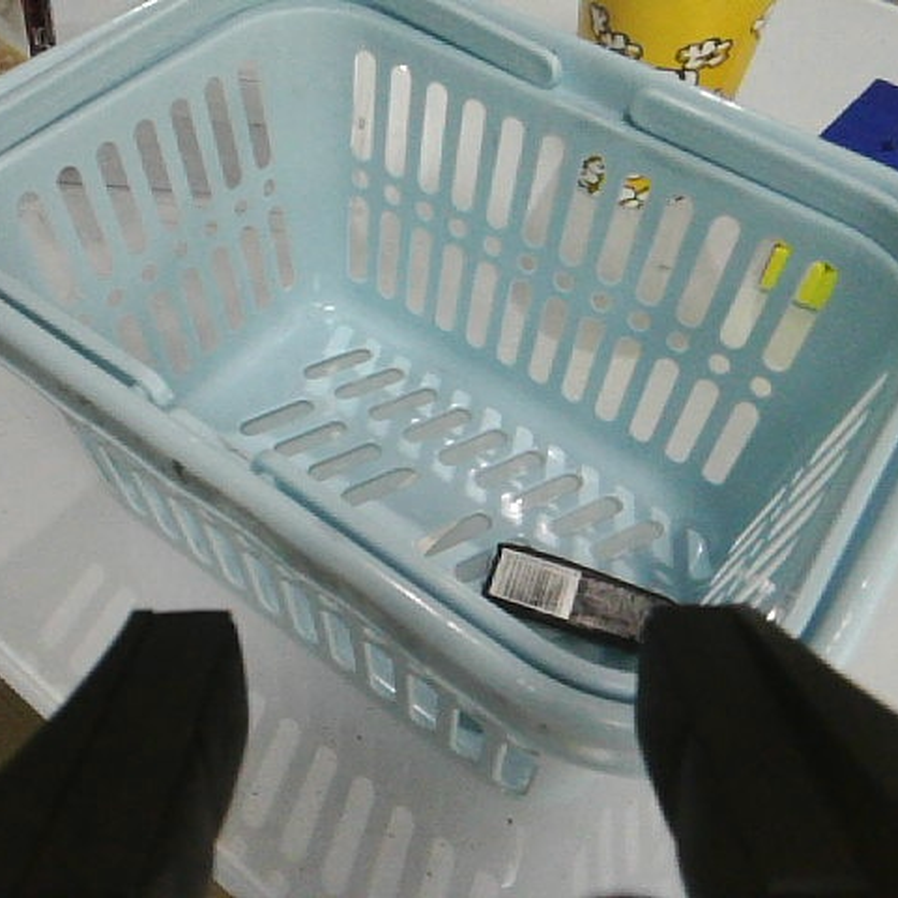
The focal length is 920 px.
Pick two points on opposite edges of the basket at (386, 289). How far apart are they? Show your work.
Real size ≈ 25.3 cm
Edges: (249, 595), (593, 47)
Size in pixels = √((593 - 249)² + (595 - 47)²) = 647 px
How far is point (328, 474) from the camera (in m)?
0.442
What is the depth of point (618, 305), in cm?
39.3
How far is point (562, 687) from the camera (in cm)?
20.0
